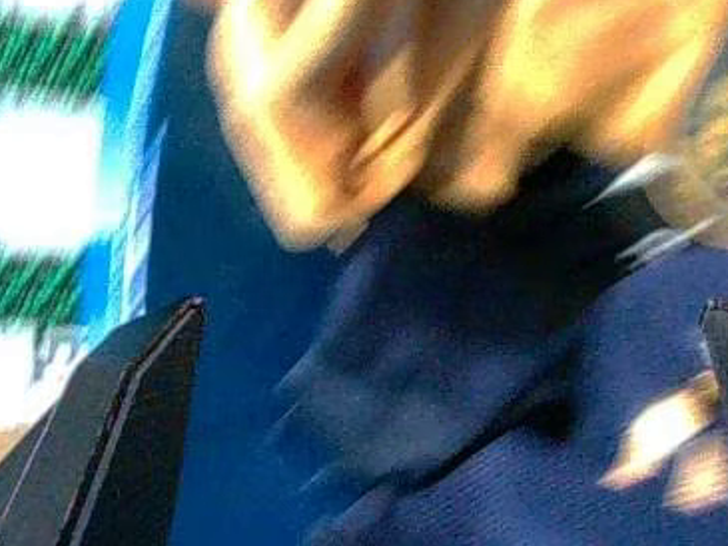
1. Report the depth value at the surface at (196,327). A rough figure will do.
121 millimetres.
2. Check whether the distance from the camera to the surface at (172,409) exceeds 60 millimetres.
Yes.
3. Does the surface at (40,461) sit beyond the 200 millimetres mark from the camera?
No.
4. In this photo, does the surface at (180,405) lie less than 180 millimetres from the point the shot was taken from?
Yes.
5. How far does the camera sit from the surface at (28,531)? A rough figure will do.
70 millimetres.
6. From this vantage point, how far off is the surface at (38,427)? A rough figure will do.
83 millimetres.
